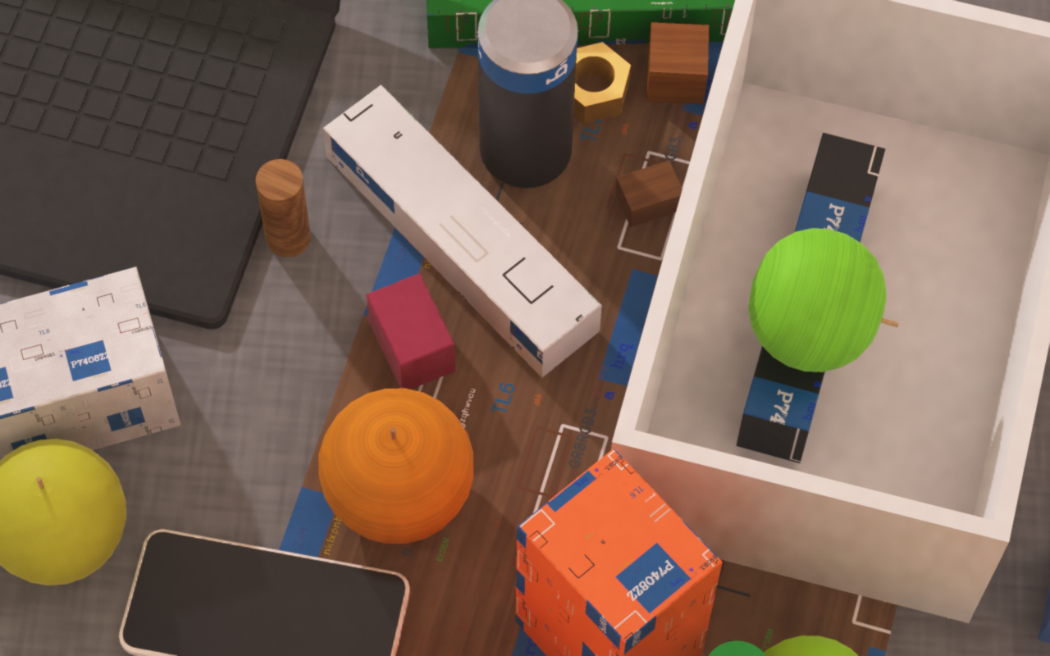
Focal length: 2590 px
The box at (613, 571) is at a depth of 1.2 m.
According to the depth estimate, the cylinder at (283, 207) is 1.4 m from the camera.
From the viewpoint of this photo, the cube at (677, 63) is 1.5 m away.
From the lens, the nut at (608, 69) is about 1.5 m away.
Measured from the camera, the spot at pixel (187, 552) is 1.4 m away.
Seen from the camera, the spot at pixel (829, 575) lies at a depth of 1.4 m.
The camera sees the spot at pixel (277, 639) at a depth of 1.4 m.
